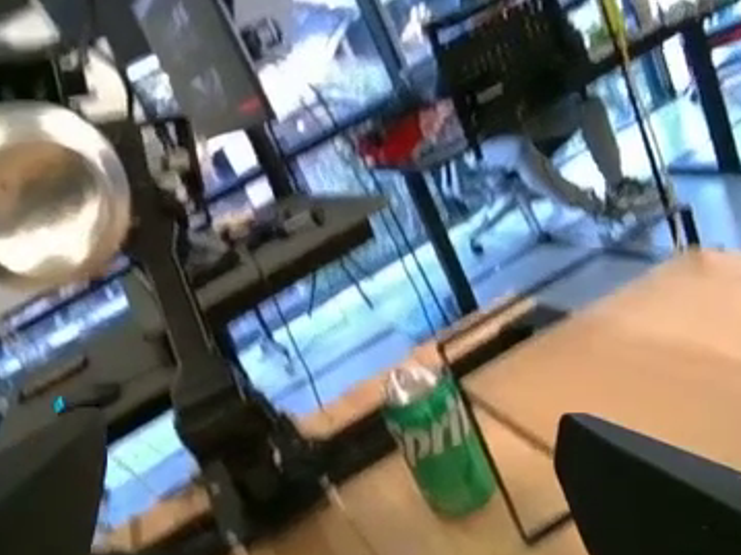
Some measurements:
[INFO] gap fingertips the can near [426, 413]: 16.8 in
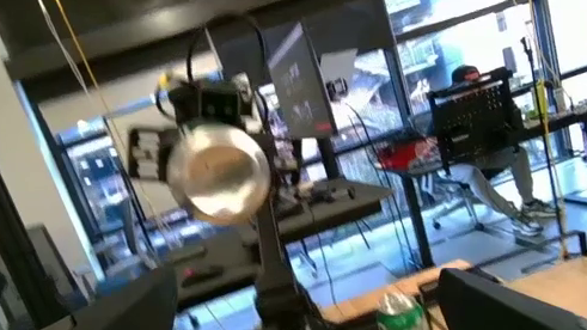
[INFO] gap fingertips the green Sprite can near [402, 324]: 17.6 in
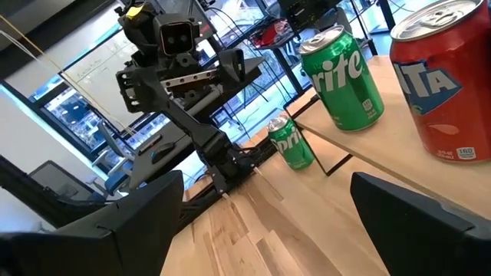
[INFO] gap fingertips the green can near [333, 60]: 8.3 in
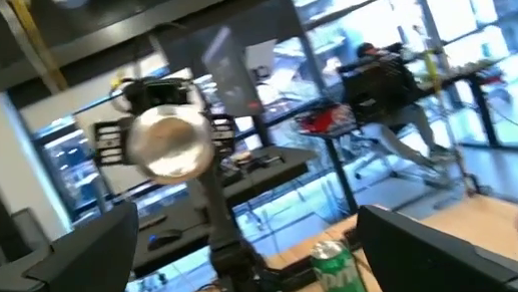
[INFO] gap fingertips the green Sprite can near [332, 259]: 17.7 in
